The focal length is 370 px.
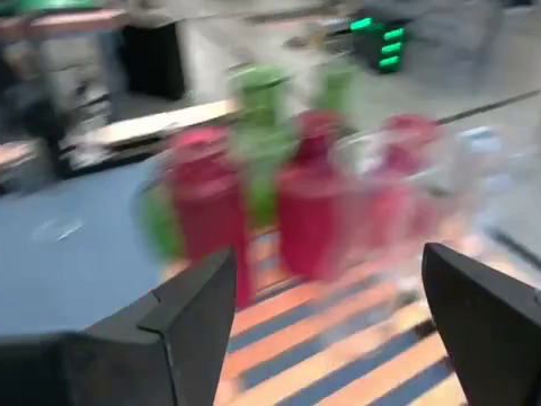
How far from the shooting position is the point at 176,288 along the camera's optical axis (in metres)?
0.077

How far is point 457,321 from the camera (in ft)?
0.277

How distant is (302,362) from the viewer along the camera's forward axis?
0.796 ft

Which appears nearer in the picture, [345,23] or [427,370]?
[427,370]

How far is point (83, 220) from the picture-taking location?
0.603 m

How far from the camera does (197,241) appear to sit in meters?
0.224

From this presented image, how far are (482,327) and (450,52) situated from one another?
355.9 cm

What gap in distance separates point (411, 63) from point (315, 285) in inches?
143.75

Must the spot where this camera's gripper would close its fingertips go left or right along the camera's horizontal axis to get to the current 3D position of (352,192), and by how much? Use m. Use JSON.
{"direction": "right", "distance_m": 0.037}

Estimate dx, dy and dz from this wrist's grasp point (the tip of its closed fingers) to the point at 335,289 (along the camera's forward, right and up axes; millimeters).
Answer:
(179, 35, -50)

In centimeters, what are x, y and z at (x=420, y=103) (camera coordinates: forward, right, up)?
(285.0, 120.5, 79.8)

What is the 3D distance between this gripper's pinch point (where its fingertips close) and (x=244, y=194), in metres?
0.113

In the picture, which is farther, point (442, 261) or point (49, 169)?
point (49, 169)

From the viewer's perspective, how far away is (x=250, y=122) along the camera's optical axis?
0.953 ft

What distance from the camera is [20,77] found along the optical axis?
564 millimetres

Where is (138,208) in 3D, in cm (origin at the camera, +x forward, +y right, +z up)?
(62.6, -22.1, -0.8)

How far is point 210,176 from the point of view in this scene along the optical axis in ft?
0.659

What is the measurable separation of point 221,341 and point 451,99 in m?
3.293

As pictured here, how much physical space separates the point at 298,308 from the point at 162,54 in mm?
2836

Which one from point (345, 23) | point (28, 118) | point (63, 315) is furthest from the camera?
point (345, 23)

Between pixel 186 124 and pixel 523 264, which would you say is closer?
pixel 186 124

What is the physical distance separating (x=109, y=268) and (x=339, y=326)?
1.246 feet

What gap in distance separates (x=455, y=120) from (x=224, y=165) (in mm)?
2852

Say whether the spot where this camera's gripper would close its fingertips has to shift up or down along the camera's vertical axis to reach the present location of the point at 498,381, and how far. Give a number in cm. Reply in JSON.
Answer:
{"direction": "down", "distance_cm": 1.8}

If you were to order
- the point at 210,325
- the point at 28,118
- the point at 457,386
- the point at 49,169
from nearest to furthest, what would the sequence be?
the point at 210,325 → the point at 457,386 → the point at 28,118 → the point at 49,169

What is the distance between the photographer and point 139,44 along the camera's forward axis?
275.5 cm

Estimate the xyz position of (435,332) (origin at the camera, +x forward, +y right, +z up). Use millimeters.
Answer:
(256, 119, -93)
